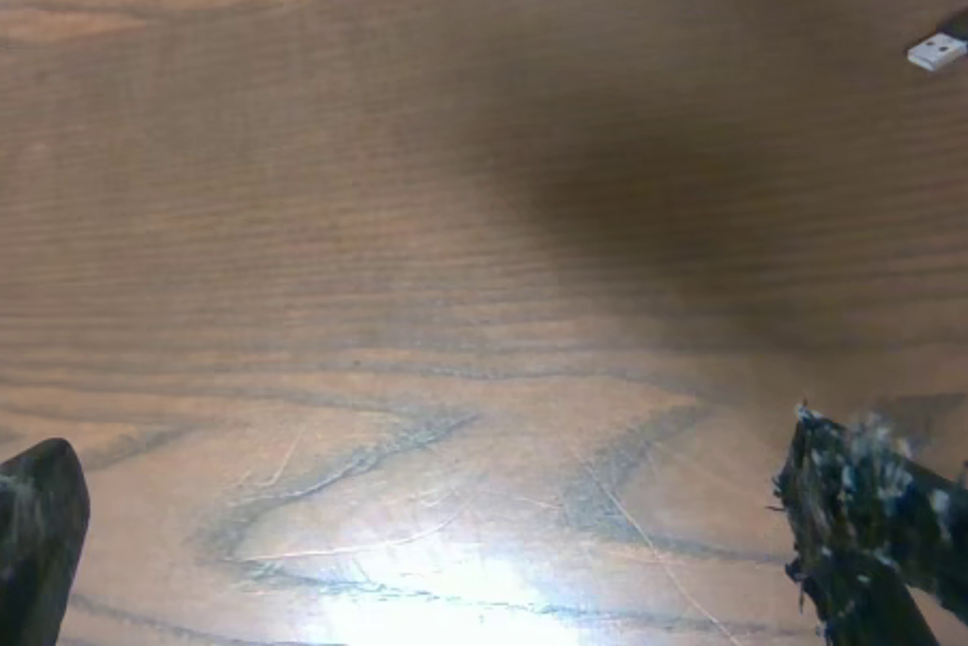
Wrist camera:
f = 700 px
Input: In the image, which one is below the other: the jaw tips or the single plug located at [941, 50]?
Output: the jaw tips
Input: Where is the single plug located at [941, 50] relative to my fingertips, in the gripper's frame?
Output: right: 181 millimetres, then up: 37 millimetres, then forward: 176 millimetres
